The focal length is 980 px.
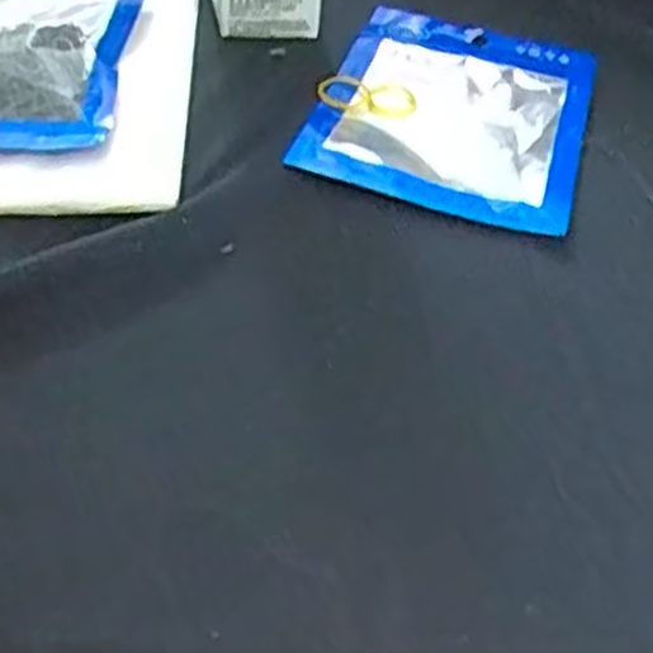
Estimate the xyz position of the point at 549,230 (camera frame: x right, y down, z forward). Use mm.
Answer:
(74, -32, 323)

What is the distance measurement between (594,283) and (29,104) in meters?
0.20

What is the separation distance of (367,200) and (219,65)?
0.10 m

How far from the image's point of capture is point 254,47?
39.7cm

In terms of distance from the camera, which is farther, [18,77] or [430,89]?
[430,89]

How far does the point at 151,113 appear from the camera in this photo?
0.41 metres

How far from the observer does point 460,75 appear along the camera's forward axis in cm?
38.2

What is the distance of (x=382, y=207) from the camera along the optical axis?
1.067 ft

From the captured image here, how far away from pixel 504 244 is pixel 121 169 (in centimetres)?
13.3

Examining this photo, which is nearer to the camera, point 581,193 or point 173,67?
point 581,193

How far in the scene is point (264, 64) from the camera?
384 mm

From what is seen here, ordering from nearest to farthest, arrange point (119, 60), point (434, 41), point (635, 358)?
point (635, 358)
point (119, 60)
point (434, 41)

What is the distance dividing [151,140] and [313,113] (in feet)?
0.27

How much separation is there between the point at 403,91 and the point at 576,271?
0.355 ft

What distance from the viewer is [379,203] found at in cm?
32.5

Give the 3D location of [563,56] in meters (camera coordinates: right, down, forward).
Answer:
(0.102, -0.115, 0.410)

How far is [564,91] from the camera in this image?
386mm

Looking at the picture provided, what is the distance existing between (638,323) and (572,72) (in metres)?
0.14

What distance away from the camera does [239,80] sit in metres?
0.37

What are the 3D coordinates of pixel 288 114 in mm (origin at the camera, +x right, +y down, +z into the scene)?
(-14, -77, 353)

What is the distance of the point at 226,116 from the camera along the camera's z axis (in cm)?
34.8

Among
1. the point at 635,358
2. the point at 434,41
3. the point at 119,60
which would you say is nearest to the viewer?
the point at 635,358

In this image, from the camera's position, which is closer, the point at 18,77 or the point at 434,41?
the point at 18,77
